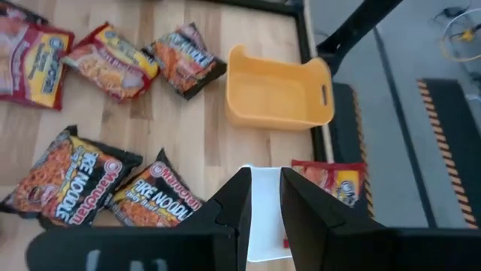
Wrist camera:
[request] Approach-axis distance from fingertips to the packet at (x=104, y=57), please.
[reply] 0.337 m
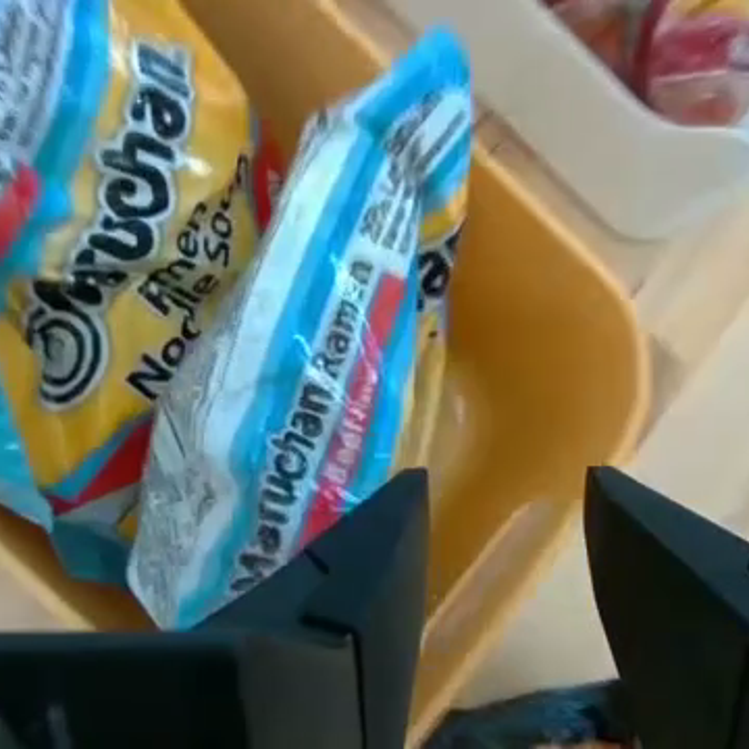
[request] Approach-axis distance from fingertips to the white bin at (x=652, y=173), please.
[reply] 0.148 m
